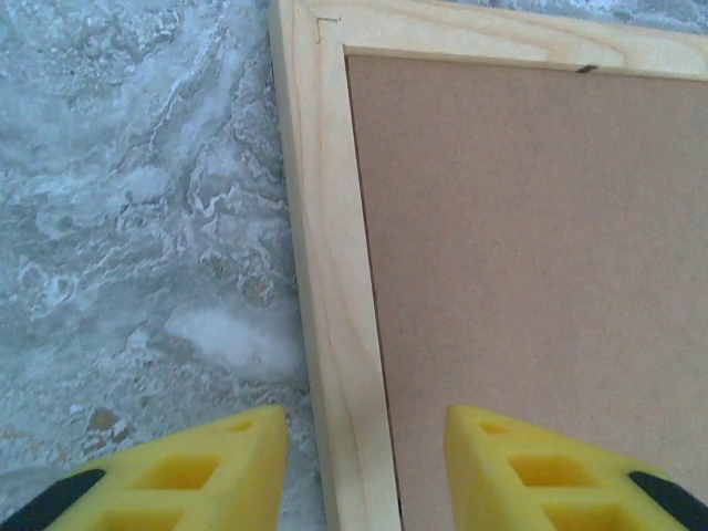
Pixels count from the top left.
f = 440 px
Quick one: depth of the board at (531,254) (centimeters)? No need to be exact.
Roughly 13cm from the viewpoint.
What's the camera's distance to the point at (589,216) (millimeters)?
144mm from the camera.
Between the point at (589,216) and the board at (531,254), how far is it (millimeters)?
The distance is about 28mm.
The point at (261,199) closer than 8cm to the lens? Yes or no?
no
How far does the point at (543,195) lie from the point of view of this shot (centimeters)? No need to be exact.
Close to 14cm.
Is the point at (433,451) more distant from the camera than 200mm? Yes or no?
no
